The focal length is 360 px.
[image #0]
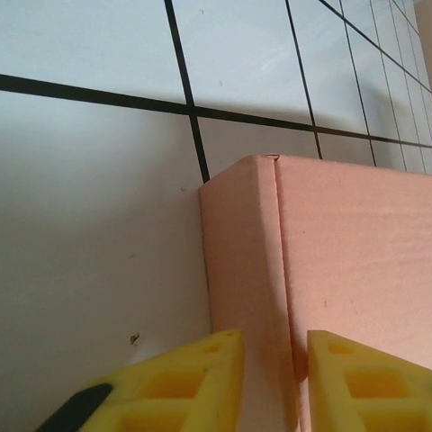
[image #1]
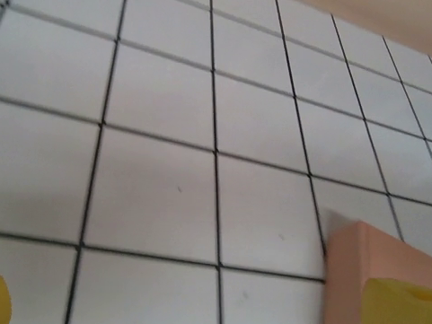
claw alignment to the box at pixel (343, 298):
0.12 m to the right, then 0.13 m down.
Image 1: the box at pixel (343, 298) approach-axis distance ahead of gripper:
0.12 m.
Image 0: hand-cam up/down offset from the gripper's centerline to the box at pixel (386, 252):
0.01 m up.
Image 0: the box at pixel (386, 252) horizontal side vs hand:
Right.
